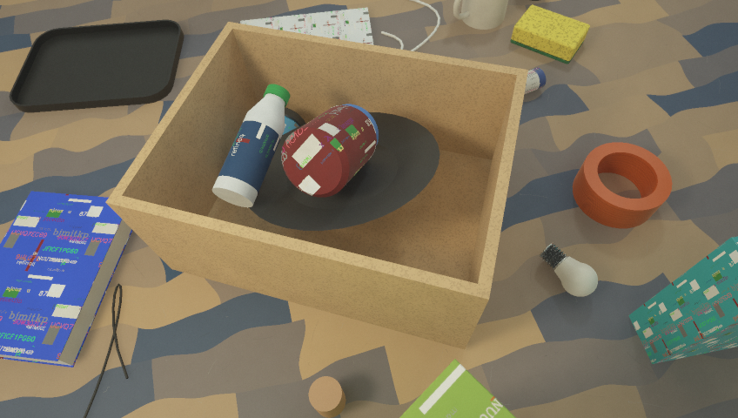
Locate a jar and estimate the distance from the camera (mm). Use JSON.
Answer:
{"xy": [330, 150], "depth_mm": 480}

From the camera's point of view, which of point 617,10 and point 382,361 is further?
point 617,10

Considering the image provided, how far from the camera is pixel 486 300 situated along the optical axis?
42.2 cm

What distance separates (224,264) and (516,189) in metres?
0.414

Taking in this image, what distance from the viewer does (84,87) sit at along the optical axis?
825 millimetres

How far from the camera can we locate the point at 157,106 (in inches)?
31.36

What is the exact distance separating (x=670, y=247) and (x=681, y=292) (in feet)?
0.564

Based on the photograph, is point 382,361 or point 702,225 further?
point 702,225

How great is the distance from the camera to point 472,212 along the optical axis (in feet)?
2.157

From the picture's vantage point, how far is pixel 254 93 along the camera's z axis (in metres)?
0.730

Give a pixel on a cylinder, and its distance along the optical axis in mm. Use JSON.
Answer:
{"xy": [327, 396], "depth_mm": 498}

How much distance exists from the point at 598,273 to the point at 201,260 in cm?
50.1

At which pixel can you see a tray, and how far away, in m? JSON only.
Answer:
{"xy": [99, 66], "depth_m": 0.851}

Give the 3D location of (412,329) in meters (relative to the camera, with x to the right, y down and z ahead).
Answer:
(0.052, 0.143, 0.555)

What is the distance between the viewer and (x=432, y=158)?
0.558m

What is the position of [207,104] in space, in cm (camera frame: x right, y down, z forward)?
(-21.1, -13.6, 61.2)

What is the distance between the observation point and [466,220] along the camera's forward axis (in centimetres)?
65.1

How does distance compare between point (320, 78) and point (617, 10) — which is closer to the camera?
point (320, 78)

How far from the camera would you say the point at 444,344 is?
1.860ft

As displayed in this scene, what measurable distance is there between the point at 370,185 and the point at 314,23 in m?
0.458
